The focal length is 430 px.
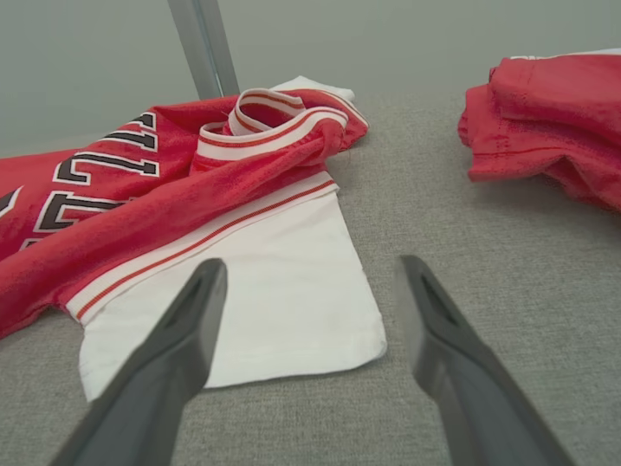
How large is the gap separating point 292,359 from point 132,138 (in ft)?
0.615

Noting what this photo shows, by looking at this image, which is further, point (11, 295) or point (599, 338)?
point (11, 295)

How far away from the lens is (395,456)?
0.153 metres

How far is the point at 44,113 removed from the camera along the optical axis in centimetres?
76.4

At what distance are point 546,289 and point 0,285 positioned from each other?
0.262 metres

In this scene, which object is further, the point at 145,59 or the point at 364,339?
the point at 145,59

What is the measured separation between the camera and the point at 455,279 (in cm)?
20.8

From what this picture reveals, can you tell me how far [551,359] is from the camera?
6.84 inches

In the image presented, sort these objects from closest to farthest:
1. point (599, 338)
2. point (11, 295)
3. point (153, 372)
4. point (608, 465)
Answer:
point (153, 372), point (608, 465), point (599, 338), point (11, 295)

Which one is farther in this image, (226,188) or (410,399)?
(226,188)

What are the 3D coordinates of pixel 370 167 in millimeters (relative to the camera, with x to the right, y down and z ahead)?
(41, -44, 294)

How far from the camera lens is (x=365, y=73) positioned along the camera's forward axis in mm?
734

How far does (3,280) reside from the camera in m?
0.204

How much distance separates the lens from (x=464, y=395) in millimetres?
73

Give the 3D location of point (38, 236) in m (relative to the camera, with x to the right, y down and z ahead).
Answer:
(-0.159, 0.002, 0.242)

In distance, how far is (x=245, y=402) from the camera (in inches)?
6.86

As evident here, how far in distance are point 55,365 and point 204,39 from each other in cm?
63.1

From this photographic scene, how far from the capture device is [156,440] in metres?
0.066

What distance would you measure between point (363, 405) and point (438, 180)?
15.6 centimetres

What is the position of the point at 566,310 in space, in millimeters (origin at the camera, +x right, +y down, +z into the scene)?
(111, 34, 189)

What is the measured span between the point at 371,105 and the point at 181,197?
0.217m

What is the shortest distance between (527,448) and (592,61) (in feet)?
1.008

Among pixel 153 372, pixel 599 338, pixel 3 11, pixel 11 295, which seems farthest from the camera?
pixel 3 11
